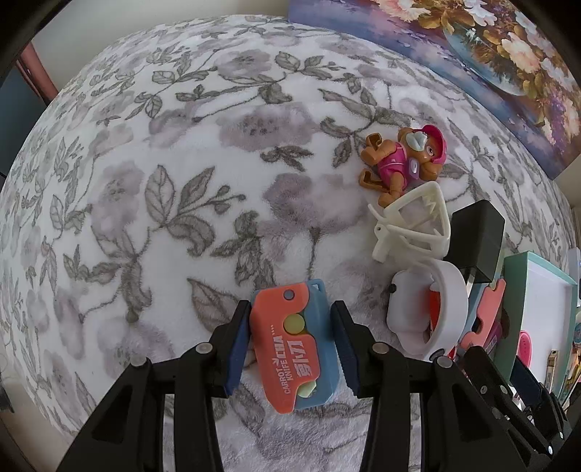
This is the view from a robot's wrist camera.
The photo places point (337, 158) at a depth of 15.1 centimeters.
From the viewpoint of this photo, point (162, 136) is 15.0 centimeters away.
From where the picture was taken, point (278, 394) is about 9.3 centimeters away.
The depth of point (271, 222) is 13.9 centimeters.
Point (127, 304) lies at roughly 12.1 centimeters from the camera.
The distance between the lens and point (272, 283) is 13.1 centimeters.
